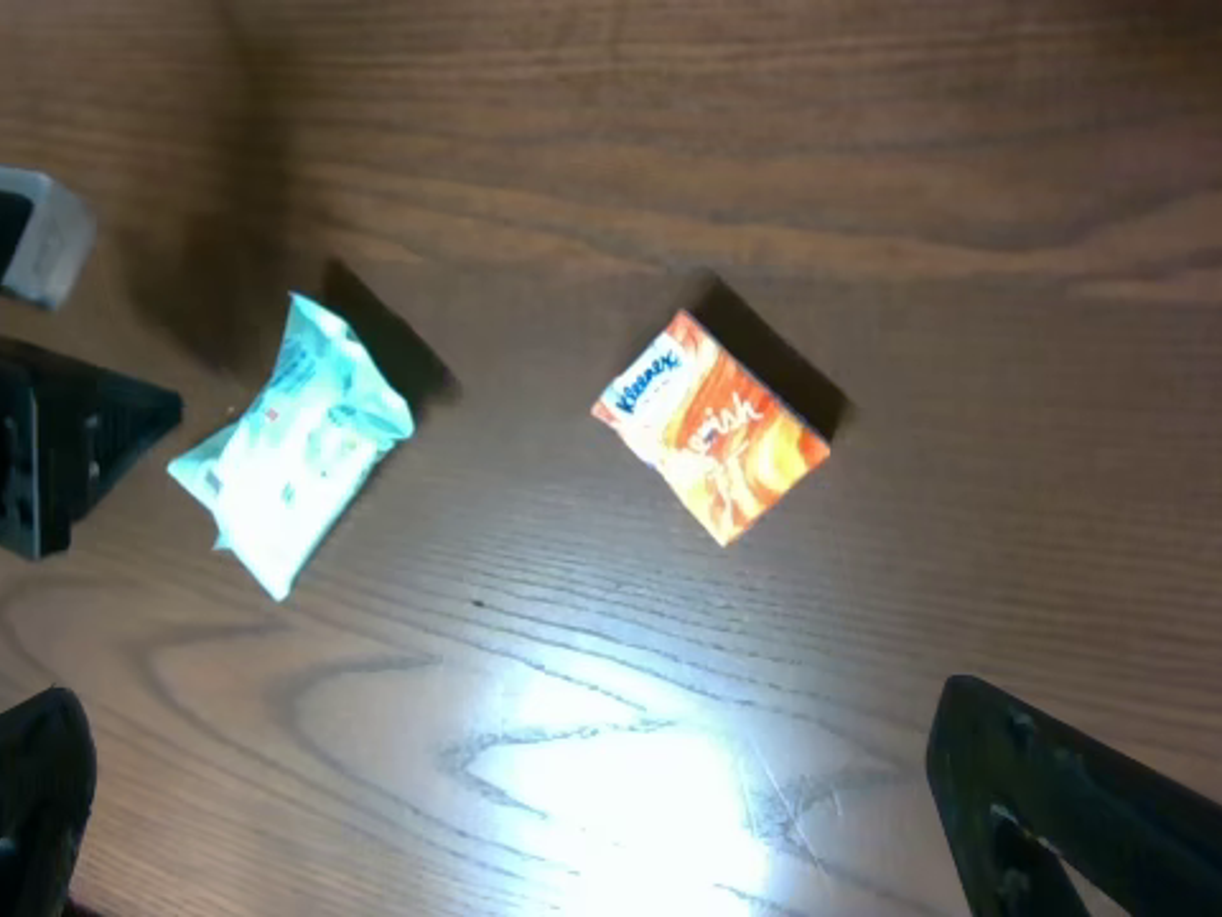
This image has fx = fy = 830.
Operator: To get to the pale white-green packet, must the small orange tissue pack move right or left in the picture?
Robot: Left.
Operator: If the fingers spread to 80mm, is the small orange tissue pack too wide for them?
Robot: No.
